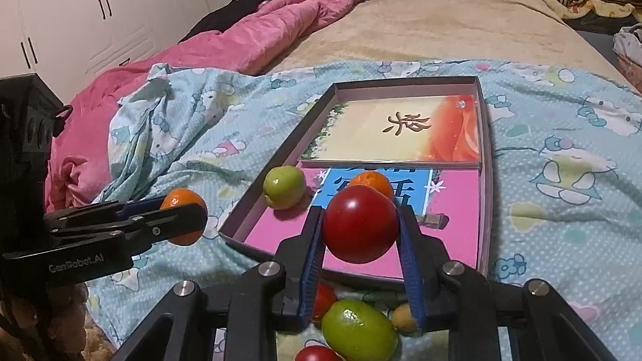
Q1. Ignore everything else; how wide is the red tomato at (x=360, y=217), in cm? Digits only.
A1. 2.9

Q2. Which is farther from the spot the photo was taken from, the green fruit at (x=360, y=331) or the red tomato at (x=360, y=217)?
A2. green fruit

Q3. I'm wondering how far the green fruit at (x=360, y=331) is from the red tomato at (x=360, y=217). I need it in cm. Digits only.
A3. 10.8

